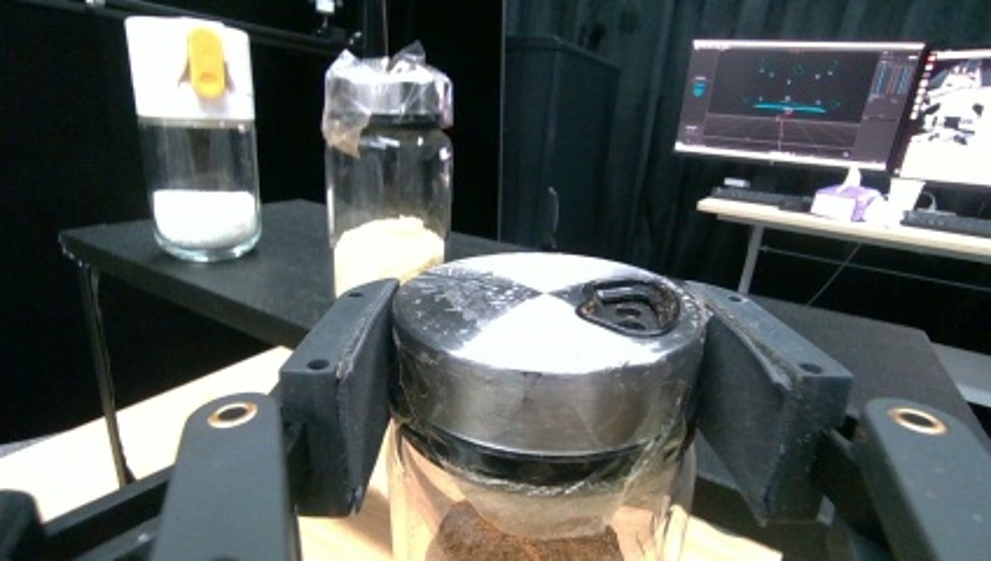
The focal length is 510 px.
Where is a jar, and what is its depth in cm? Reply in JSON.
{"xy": [386, 111], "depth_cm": 20.6}
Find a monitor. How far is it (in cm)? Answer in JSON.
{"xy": [793, 101], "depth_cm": 152.3}
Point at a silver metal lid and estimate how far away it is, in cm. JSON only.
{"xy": [548, 340], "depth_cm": 6.8}
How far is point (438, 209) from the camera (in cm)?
23.3
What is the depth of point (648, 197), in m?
2.047
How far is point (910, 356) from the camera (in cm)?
24.1
